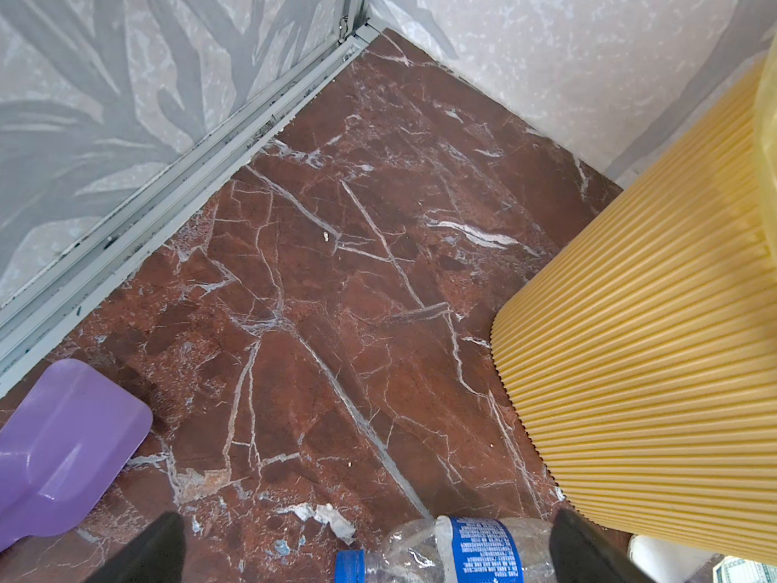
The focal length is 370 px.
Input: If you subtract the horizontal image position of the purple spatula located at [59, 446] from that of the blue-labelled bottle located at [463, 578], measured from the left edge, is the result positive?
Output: Yes.
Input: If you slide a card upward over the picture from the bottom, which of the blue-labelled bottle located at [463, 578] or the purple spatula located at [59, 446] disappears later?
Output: The purple spatula.
